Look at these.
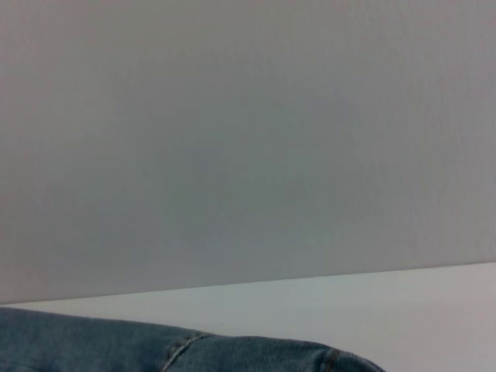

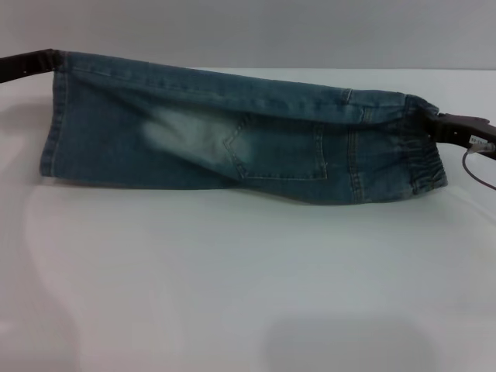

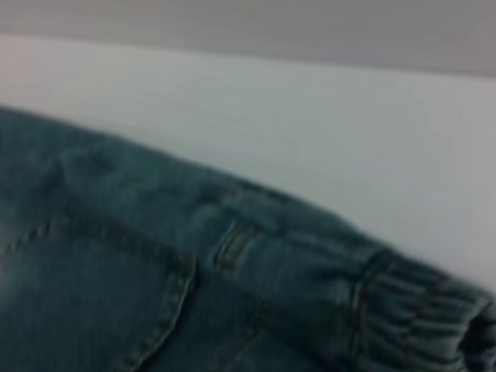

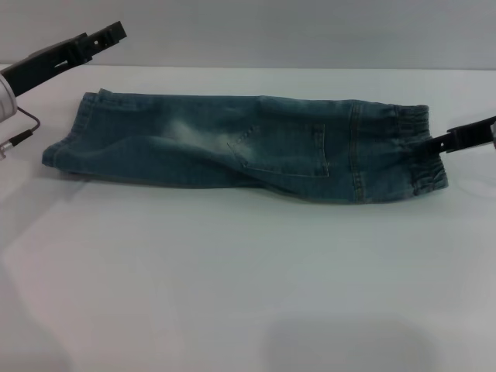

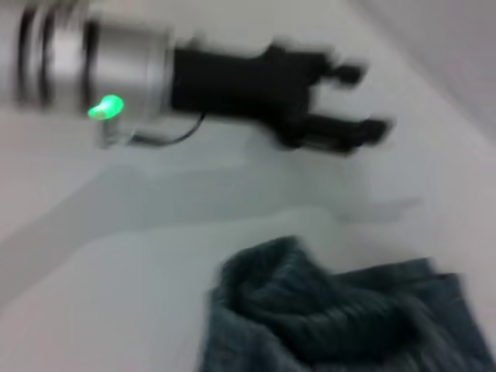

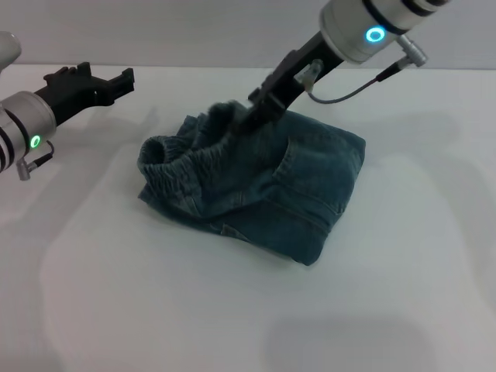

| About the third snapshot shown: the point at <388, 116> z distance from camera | 352 mm. |
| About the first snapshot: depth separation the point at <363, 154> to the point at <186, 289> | 136 mm. |
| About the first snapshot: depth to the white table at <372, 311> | 346 mm. |
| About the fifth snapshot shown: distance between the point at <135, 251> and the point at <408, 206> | 242 mm. |
